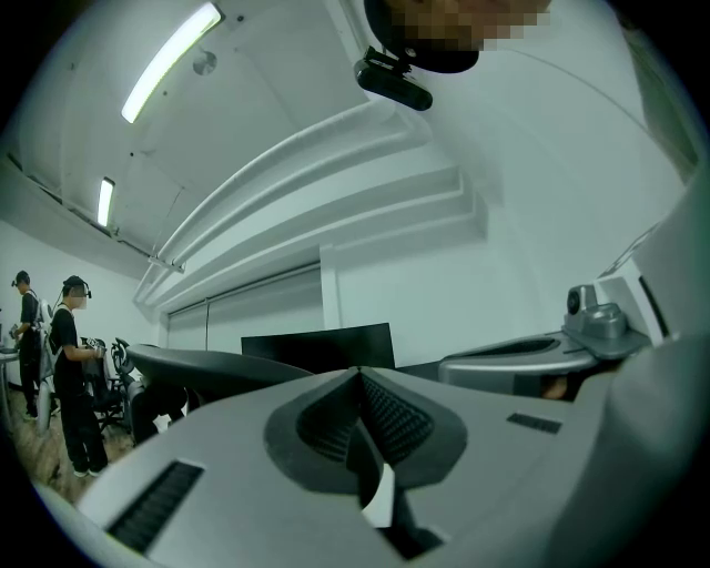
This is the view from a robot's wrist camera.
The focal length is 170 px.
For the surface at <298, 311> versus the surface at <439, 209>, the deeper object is the surface at <298, 311>.
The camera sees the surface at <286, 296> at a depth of 117.0 centimetres.
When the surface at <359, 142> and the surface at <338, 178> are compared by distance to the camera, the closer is the surface at <359, 142>.
